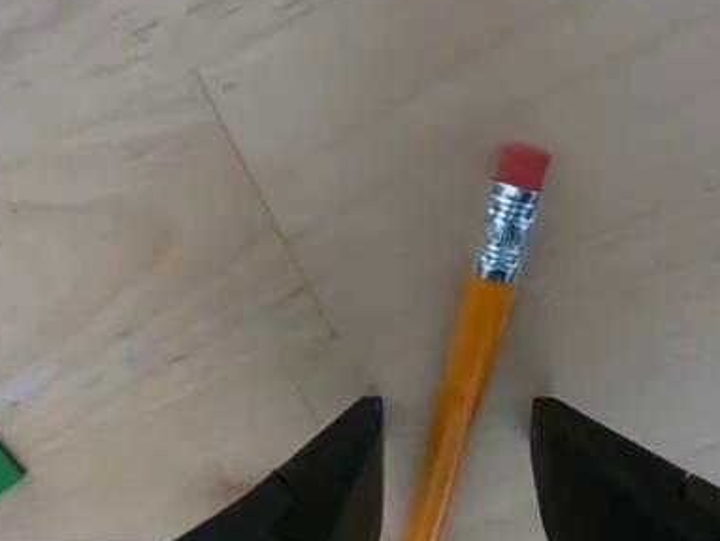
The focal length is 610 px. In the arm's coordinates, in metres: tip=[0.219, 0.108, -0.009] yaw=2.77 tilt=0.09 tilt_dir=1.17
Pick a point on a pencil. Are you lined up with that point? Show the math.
Pencil: pixel (462, 398)
Spot straight below the gripper: (455, 418)
Gap right in the image ≈ 0.000 m
Gap up in the image ≈ 0.004 m
Image right, in the arm's axes = (cos(yaw), sin(yaw)) = (cos(2.77), sin(2.77)) = (-0.932, 0.363)
Image up, in the arm's axes = (-sin(yaw), cos(yaw)) = (-0.363, -0.932)
Move = gap right × image right + gap up × image up = 0.000 × (-0.932, 0.363) + 0.004 × (-0.363, -0.932) = (-0.001, -0.004) m
Target = tip + move = (0.219, 0.108) + (-0.001, -0.004) = (0.218, 0.104) m
Length of the move = √((-0.001)² + (-0.004)²) = 0.004 m
Lined up (within 0.02 m)? 0.004 < 0.02, so yes
